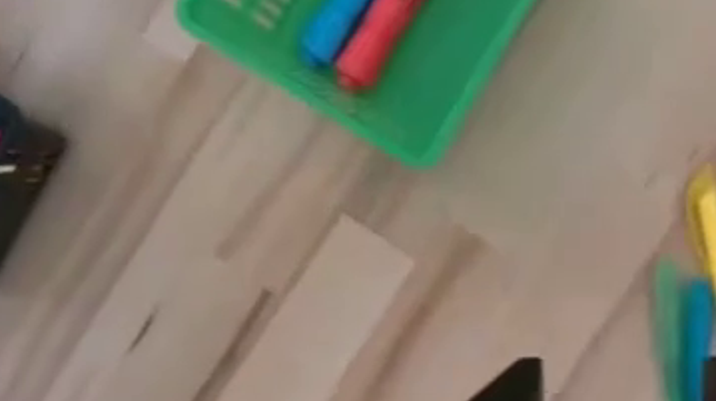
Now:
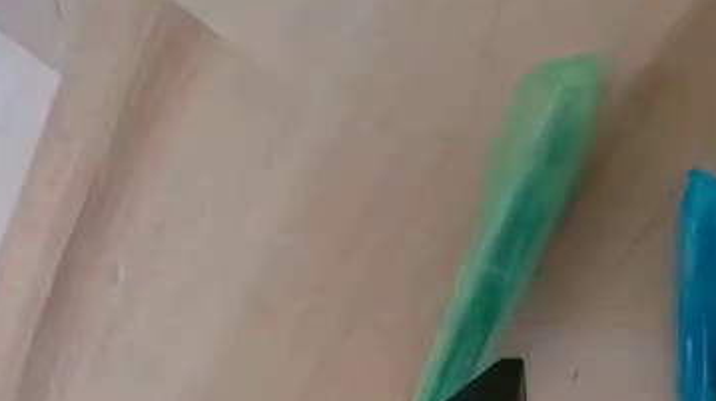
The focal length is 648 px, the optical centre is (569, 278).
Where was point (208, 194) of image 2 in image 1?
[474, 309]
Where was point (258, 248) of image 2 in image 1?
[494, 331]
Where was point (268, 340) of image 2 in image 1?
[494, 371]
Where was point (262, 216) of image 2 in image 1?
[498, 317]
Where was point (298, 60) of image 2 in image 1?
[520, 256]
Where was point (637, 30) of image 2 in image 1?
[647, 244]
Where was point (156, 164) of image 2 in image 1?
[452, 298]
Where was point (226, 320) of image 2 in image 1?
[475, 364]
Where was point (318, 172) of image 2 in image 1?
[524, 298]
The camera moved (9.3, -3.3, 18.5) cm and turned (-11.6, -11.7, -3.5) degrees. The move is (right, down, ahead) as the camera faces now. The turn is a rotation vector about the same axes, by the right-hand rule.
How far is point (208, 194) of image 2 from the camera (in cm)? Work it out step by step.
In image 1: (474, 309)
Lens distortion: small
With the camera's turn undone = (474, 309) rotated by (11.6, 11.7, 3.5) degrees = (609, 175)
Parallax in x = 609 - 208 = 401 px
Pixels from centre = 609 - 569 = 40 px
Depth = (focal length * move right - pixels from centre * move ahead) / parallax = (648 * 9.3 - 40 * 18.5) / 401 = (6026.4 - 740) / 401 = 5286.4 / 401 = 13.2 cm
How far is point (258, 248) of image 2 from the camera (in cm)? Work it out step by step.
In image 1: (494, 331)
Lens distortion: small
With the camera's turn undone = (494, 331) rotated by (11.6, 11.7, 3.5) degrees = (628, 198)
Parallax in x = 628 - 258 = 370 px
Pixels from centre = 628 - 569 = 59 px
Depth = (focal length * move right - pixels from centre * move ahead) / parallax = (648 * 9.3 - 59 * 18.5) / 370 = (6026.4 - 1091.5) / 370 = 4934.9 / 370 = 13.3 cm
